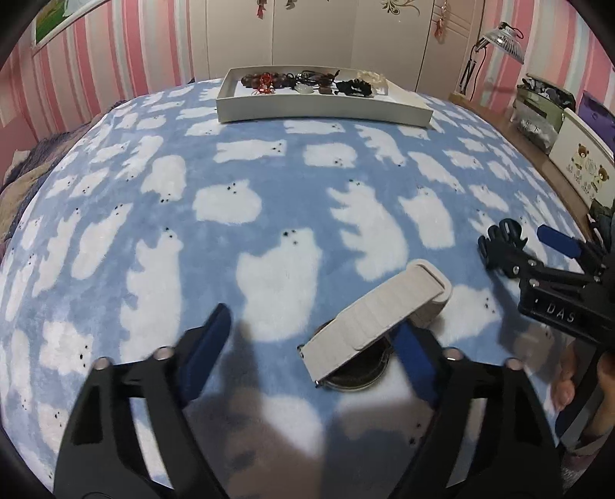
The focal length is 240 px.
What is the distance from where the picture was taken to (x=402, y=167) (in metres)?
0.235

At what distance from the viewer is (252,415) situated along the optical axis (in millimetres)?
95

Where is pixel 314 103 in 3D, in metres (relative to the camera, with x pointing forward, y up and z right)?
(0.272, 0.187, 0.010)

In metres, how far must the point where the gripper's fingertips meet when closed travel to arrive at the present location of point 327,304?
0.014

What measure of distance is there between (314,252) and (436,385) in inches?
4.46

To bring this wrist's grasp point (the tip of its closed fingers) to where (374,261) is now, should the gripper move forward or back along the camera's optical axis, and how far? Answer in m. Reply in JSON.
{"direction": "forward", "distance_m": 0.028}

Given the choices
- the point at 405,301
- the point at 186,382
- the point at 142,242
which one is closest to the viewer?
the point at 186,382

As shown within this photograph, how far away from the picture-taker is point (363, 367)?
10.6 centimetres

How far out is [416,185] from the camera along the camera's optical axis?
0.716ft

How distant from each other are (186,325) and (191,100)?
0.390 metres

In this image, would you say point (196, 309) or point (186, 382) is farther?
point (196, 309)

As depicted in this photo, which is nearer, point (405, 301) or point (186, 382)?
point (186, 382)

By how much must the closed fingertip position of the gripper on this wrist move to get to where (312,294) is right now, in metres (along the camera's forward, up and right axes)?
(0.010, 0.005, 0.004)

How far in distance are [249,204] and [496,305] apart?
0.217 meters

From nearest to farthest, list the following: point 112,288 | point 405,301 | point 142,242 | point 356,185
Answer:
point 405,301
point 112,288
point 142,242
point 356,185

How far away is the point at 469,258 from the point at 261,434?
197 millimetres

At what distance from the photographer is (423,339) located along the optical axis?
81 mm

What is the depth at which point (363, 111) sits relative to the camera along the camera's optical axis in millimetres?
292

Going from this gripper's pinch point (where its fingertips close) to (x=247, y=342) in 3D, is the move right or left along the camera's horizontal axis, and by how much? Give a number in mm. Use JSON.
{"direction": "left", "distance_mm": 32}

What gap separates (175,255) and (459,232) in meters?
0.235

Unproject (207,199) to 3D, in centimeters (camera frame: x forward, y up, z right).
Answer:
(18.2, 3.8, -8.2)

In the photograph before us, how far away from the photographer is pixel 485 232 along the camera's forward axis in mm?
188

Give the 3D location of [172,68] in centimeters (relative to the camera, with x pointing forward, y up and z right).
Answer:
(115.9, 129.4, -98.8)

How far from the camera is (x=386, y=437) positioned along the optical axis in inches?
3.49

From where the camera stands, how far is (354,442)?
88mm

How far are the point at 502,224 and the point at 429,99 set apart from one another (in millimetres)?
485

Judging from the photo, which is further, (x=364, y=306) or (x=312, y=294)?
(x=312, y=294)
